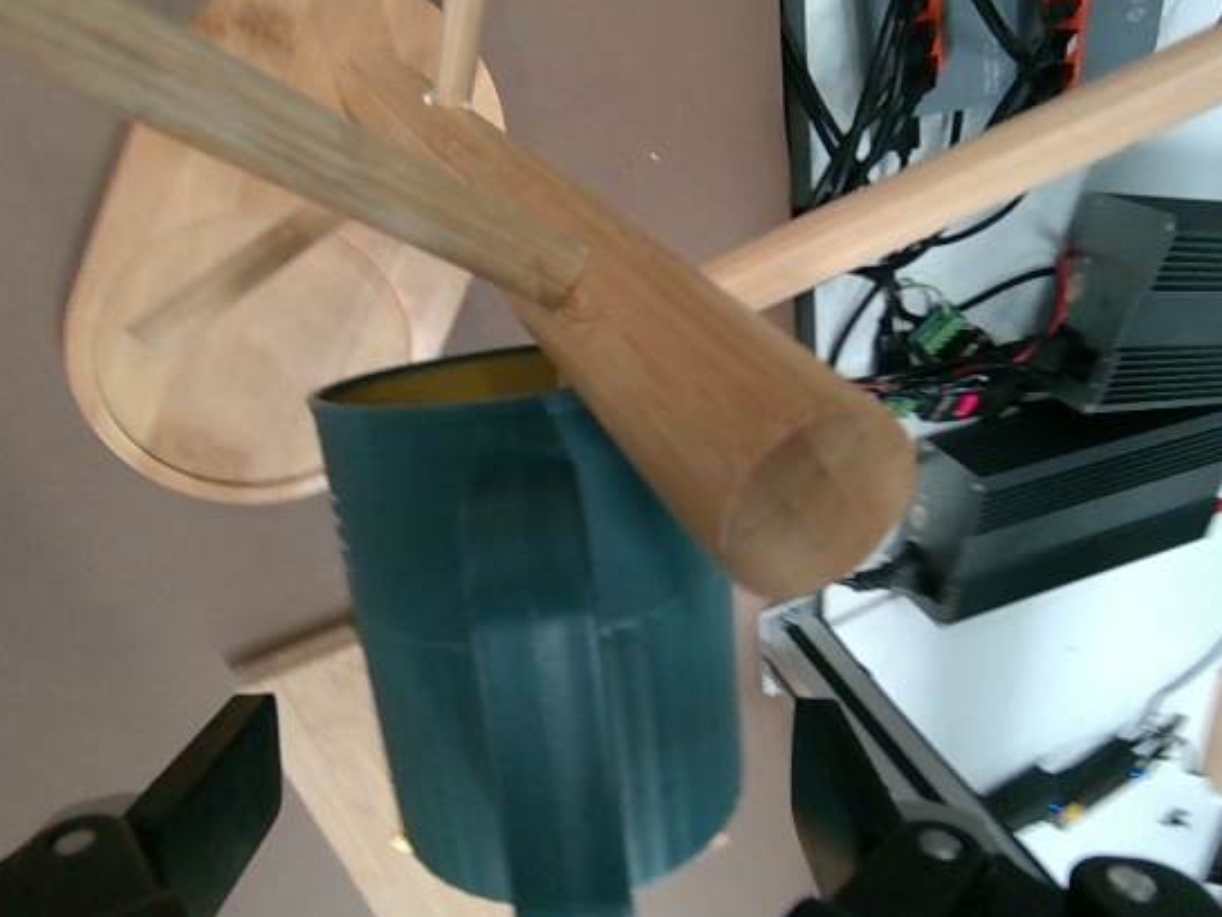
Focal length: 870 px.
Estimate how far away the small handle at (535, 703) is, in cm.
13.3
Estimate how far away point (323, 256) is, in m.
0.340
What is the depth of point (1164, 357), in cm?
50.5
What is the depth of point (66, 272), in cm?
31.6
